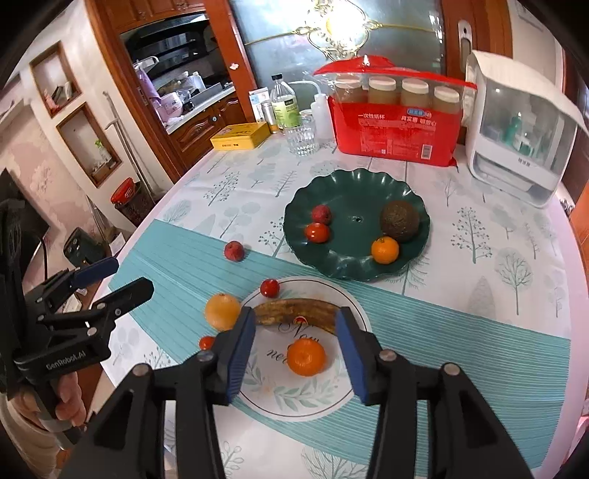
front-most of the point at (306, 298), the point at (363, 337): The point at (363, 337).
the point at (396, 372) distance from lens: 67 mm.
the point at (131, 183) distance from lens: 1124 mm.
farther from camera (the point at (349, 429) vs the point at (143, 224)): The point at (143, 224).
the point at (419, 101) depth from viewpoint: 308 mm.
